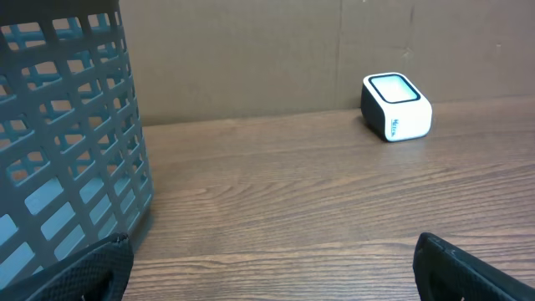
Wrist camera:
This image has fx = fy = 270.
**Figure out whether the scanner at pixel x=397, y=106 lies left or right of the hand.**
right

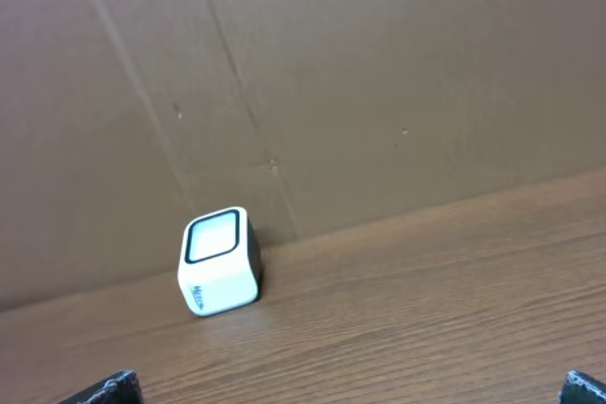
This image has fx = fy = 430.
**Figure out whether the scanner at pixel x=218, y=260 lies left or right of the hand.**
left

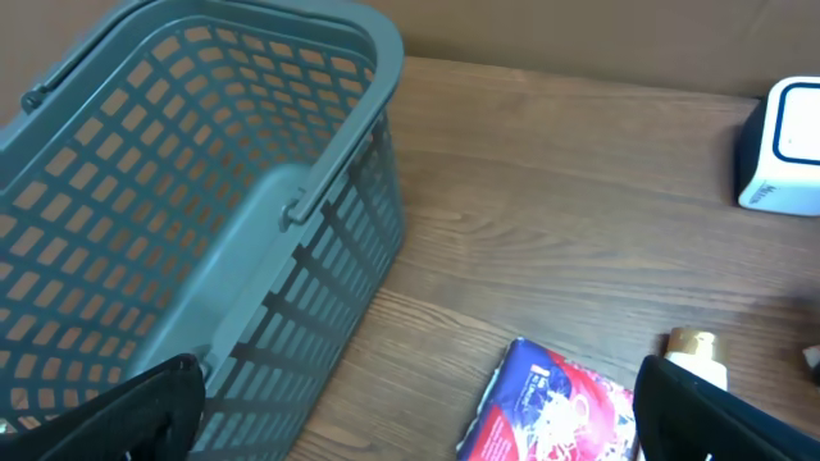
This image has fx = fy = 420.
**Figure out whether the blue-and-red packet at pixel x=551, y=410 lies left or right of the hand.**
right

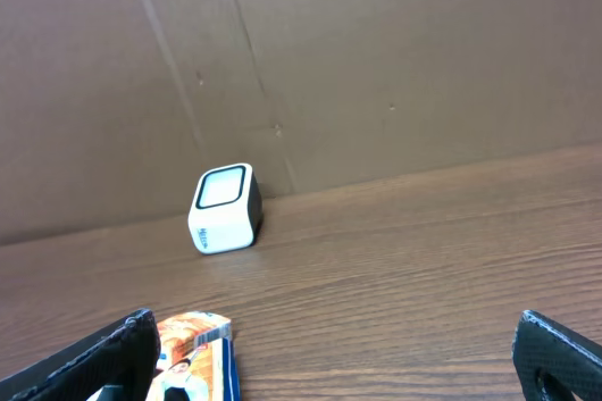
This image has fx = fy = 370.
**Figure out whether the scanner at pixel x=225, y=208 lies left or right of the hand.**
left

